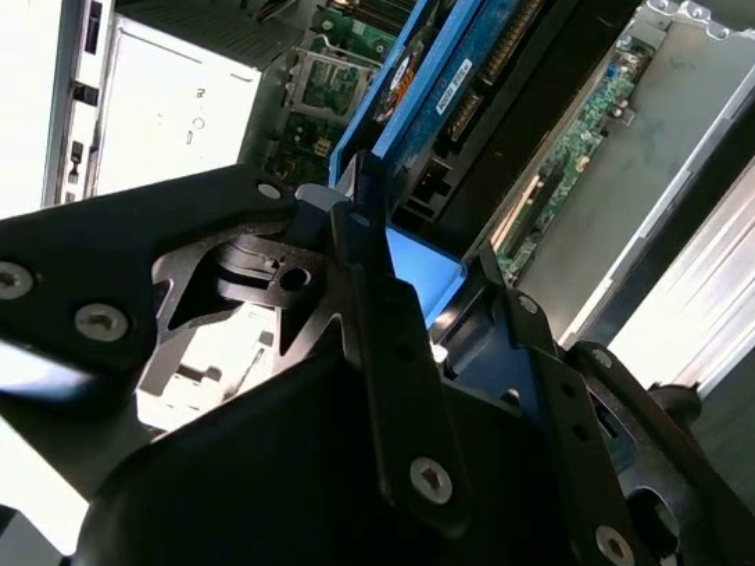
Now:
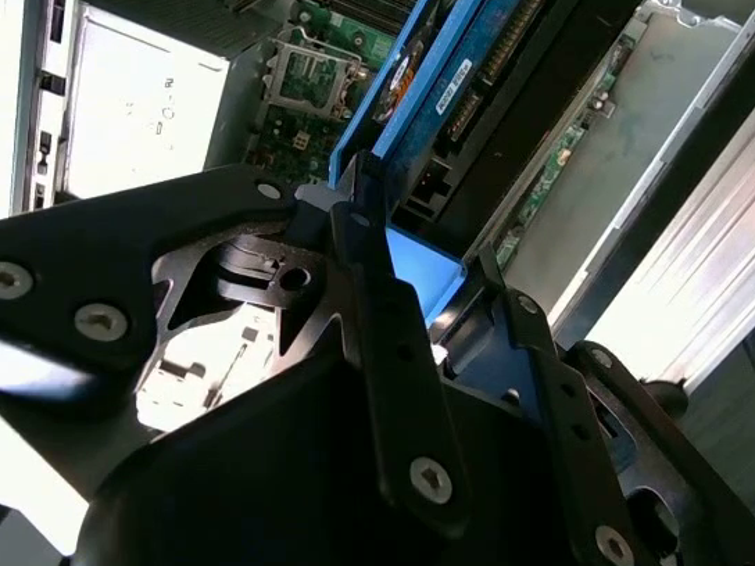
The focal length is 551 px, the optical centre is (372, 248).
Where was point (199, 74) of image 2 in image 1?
[230, 84]
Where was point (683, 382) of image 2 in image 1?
[697, 386]
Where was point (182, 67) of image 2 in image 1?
[214, 77]
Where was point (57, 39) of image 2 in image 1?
[91, 50]
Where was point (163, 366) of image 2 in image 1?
[179, 370]
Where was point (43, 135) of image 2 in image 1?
[75, 144]
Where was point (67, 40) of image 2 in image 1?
[101, 52]
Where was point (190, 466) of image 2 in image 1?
on the gripper
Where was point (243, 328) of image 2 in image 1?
[260, 332]
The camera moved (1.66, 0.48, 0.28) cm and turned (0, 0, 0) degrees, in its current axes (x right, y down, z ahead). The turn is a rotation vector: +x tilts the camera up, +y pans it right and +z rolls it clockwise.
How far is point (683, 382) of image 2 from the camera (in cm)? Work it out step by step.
In image 1: (697, 386)
Lens distortion: small
Without the rotation = (697, 386) rotated by (0, 0, 0) degrees = (697, 386)
Parallax in x = 697 - 683 = 14 px
Pixels from centre = 697 - 372 = 325 px
Depth = (focal length * move right - pixels from centre * move ahead) / parallax = (551 * 1.66 - 325 * 0.28) / 14 = (914.66 - 91) / 14 = 823.66 / 14 = 58.8 cm
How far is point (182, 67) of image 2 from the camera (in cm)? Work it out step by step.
In image 1: (214, 77)
Lens distortion: small
Without the rotation = (214, 77) rotated by (0, 0, 0) degrees = (214, 77)
Parallax in x = 214 - 182 = 32 px
Pixels from centre = 214 - 372 = -158 px
Depth = (focal length * move right - pixels from centre * move ahead) / parallax = (551 * 1.66 - (-158) * 0.28) / 32 = (914.66 - (-44.24)) / 32 = 958.9 / 32 = 30.0 cm
